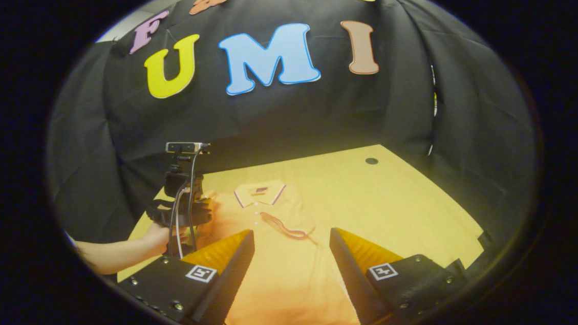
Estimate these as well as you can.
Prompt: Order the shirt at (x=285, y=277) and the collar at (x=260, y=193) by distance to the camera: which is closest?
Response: shirt

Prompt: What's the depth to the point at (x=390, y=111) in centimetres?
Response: 61.2

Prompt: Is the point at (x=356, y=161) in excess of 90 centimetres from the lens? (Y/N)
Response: N

